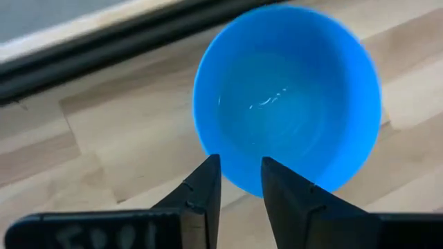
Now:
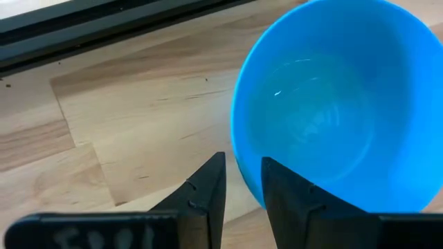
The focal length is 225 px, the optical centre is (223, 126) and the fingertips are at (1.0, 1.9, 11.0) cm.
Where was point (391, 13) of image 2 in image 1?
[324, 22]
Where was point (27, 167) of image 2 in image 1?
[42, 173]
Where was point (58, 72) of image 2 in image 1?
[66, 94]
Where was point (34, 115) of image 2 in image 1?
[46, 130]
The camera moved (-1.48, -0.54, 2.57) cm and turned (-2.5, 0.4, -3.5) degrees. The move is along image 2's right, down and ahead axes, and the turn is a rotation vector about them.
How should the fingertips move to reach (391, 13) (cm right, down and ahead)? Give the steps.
Match in image 1: (324, 22)
Lens distortion: small
Without the rotation = (324, 22) rotated by (2.5, -0.4, 3.5) degrees = (331, 17)
Parallax in x = 331 - 391 = -60 px
Pixels from centre = 331 - 223 = 108 px
Depth = (focal length * move right - pixels from centre * move ahead) / parallax = (225 * (-1.48) - 108 * 2.57) / (-60) = (-333 - 277.56) / (-60) = -610.56 / (-60) = 10.2 cm
Right of the camera = (x - centre x) * depth / focal length = (391 - 223) * 10.2 / 225 = 7.6 cm
Down from the camera = (y - centre y) * depth / focal length = (13 - 126) * 10.2 / 225 = -5.1 cm
Offset = (right, down, depth) - fingertips = (7.6, -5.1, 10.2) - (1.0, 1.9, 11.0) = (6.6, -7.0, -0.8) cm
Between the fingers? no
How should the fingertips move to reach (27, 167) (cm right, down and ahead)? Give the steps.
Match in image 1: (42, 173)
Lens distortion: small
Without the rotation = (42, 173) rotated by (2.5, -0.4, 3.5) degrees = (38, 152)
Parallax in y = 152 - 167 = -15 px
Pixels from centre = 152 - 126 = 26 px
Depth = (focal length * move down - pixels from centre * move ahead) / parallax = (225 * (-0.54) - 26 * 2.57) / (-15) = (-121.5 - 66.82) / (-15) = -188.32 / (-15) = 12.6 cm
Right of the camera = (x - centre x) * depth / focal length = (27 - 223) * 12.6 / 225 = -11.0 cm
Down from the camera = (y - centre y) * depth / focal length = (167 - 126) * 12.6 / 225 = 2.3 cm
Offset = (right, down, depth) - fingertips = (-11.0, 2.3, 12.6) - (1.0, 1.9, 11.0) = (-12.0, 0.4, 1.6) cm
Between the fingers? no
